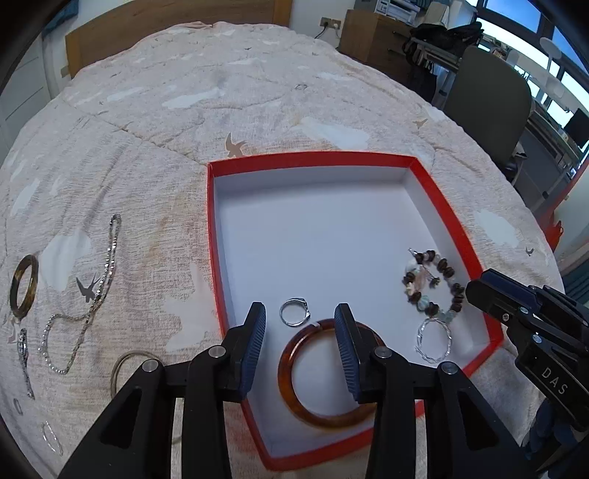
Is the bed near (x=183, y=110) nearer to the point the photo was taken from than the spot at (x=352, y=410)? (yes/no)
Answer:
No.
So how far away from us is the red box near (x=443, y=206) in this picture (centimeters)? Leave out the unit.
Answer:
18.6
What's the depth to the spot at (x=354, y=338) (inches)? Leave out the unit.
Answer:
3.5
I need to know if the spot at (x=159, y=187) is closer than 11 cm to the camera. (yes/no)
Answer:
No.
